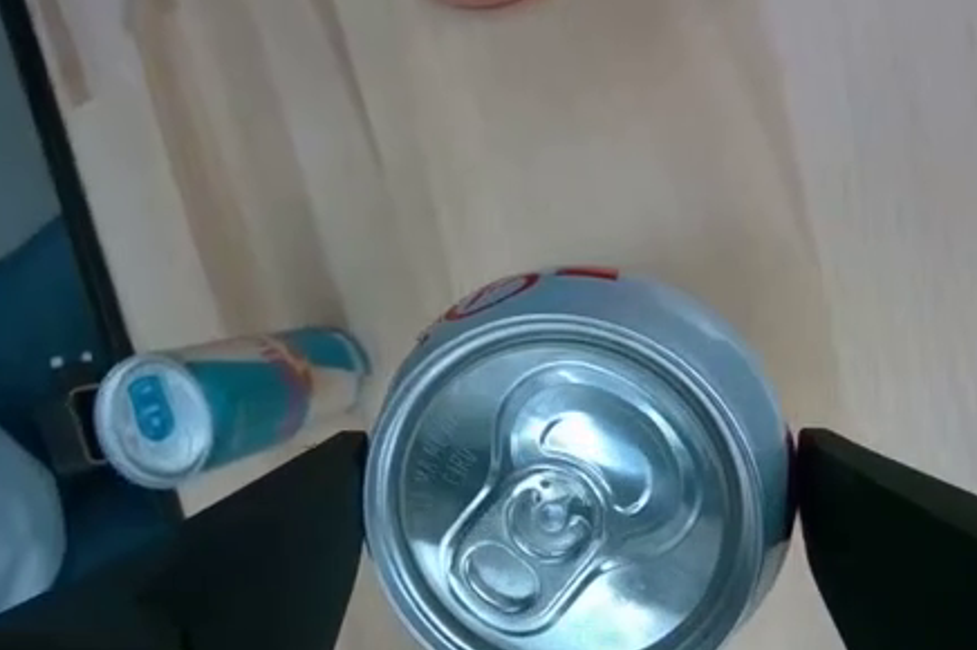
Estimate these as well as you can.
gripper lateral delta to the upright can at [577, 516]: Left: 0.004 meters
